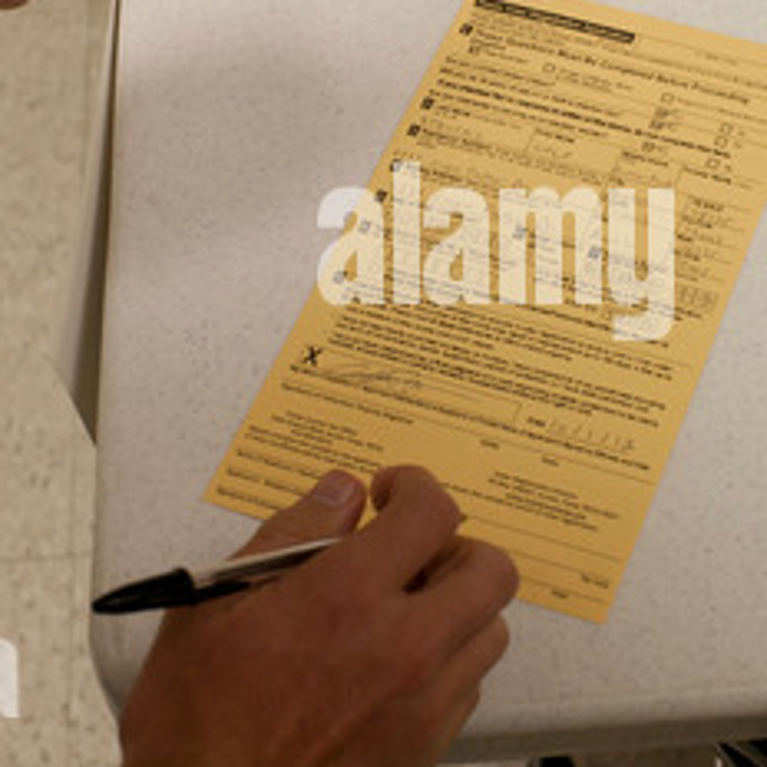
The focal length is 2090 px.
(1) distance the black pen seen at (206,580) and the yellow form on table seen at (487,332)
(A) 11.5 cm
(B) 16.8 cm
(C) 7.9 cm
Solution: B
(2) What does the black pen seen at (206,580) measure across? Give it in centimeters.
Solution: 0.9 cm
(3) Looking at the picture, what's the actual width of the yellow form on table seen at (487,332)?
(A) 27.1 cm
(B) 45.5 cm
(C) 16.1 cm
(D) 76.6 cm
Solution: C
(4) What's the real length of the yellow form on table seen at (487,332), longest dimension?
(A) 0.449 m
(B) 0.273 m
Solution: B
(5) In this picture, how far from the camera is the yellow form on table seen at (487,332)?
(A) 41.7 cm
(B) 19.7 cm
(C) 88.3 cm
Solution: C
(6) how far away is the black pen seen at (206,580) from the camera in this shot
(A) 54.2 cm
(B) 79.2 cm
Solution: B
